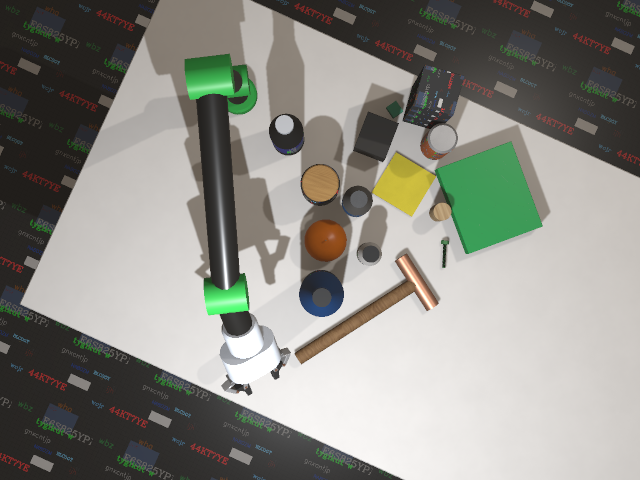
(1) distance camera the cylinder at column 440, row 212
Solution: About 6.0 feet.
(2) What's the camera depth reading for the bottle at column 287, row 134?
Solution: 5.5 feet.
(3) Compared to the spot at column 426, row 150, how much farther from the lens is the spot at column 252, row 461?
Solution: Approximately 2.8 feet.
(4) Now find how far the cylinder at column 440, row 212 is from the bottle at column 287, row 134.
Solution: Just about 1.1 feet.
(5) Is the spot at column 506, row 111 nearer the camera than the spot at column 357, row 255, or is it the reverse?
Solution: The spot at column 357, row 255 is the nearer one.
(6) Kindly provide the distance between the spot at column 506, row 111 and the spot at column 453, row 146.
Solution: The distance is about 3.2 feet.
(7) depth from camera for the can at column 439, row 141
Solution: Estimated at 5.8 feet.
